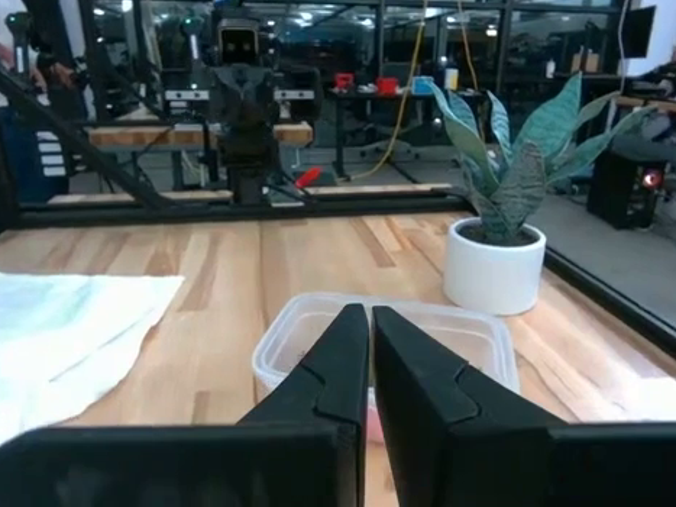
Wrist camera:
[request] how far is the white pot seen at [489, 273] in front of gripper along the direction its pointing
In millimetres, please. Roughly is fine. Use a full sentence.
[reply] Projected onto the approach axis, the distance from the fingertips to the white pot comes to 345 mm.
[request] need to line the fingers up with the white pot, which way, left or right? Tell me briefly.
[reply] The white pot lies to the gripper's right.
